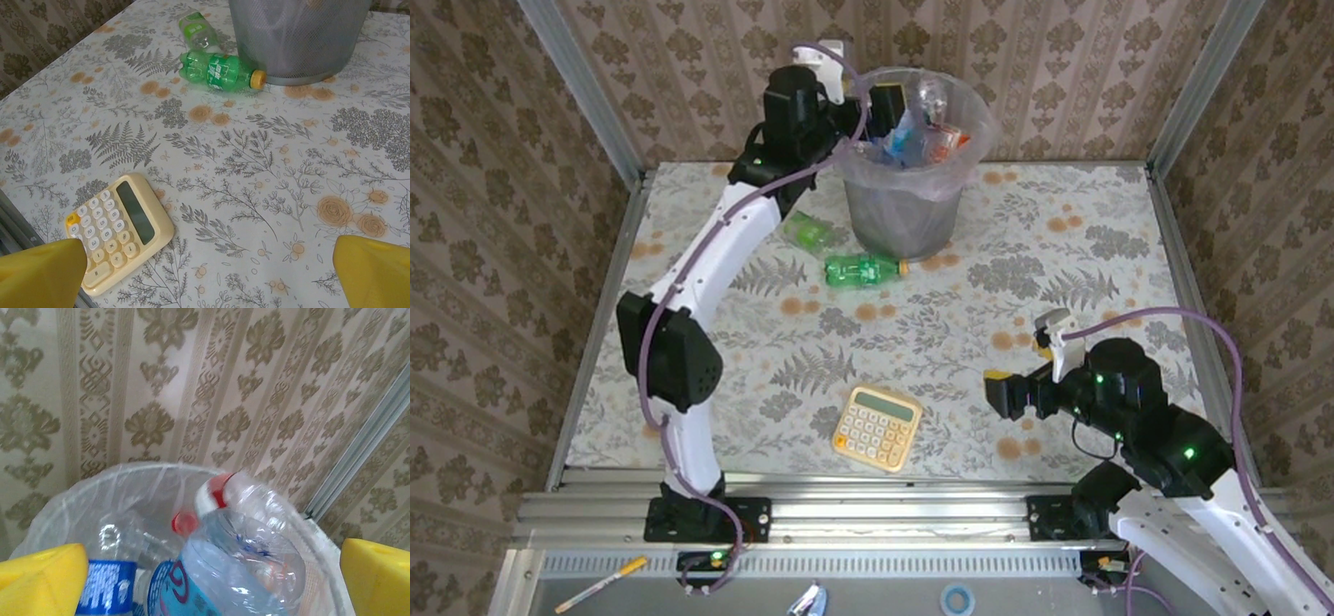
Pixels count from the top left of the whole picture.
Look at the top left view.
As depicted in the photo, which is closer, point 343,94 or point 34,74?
point 343,94

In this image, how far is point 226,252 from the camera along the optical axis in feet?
0.995

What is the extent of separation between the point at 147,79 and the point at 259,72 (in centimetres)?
25.2

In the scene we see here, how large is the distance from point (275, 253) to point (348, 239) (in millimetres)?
225

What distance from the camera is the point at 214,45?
0.496 metres

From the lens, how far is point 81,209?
1.157 ft

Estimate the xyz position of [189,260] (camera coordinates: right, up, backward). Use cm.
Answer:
(-2.2, -13.2, -30.7)

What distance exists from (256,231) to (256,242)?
0.014 m

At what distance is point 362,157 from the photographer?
0.336 metres

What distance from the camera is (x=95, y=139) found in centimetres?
46.6

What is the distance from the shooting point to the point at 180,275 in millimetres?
299

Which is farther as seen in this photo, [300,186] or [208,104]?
[208,104]

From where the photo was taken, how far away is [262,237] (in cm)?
30.4

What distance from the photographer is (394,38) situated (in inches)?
17.75

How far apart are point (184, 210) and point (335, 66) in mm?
343

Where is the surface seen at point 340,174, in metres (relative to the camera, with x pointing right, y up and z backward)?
(0.177, -0.027, -0.328)

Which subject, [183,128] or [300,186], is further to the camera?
[183,128]
